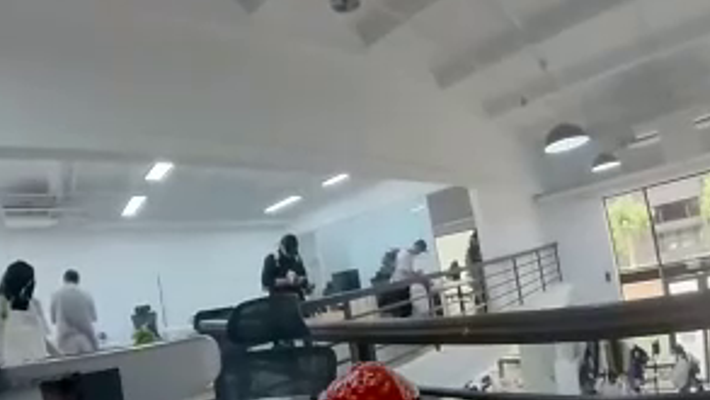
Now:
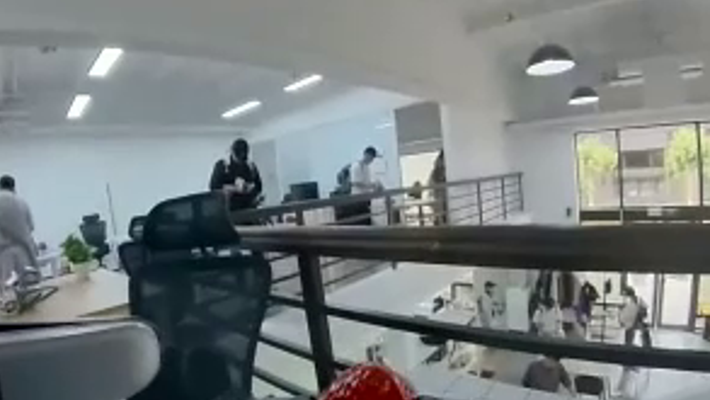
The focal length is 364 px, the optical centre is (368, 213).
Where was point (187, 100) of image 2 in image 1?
[233, 198]
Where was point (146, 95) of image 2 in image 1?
[194, 194]
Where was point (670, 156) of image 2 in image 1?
[704, 203]
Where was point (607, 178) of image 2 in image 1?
[645, 235]
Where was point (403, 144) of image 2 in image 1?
[437, 226]
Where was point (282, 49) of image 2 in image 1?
[317, 149]
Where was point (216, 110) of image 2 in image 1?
[260, 206]
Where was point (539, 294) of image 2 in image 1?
[588, 364]
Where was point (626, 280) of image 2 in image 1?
[674, 339]
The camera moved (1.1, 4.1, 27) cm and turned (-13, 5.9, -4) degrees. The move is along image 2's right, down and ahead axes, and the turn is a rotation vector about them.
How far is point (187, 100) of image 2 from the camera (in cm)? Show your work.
In image 1: (233, 198)
Lens distortion: too large to triangulate
Depth by eye ≈ 555.3 cm
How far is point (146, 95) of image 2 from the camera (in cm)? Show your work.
In image 1: (194, 194)
Lens distortion: too large to triangulate
Depth by eye ≈ 529.1 cm
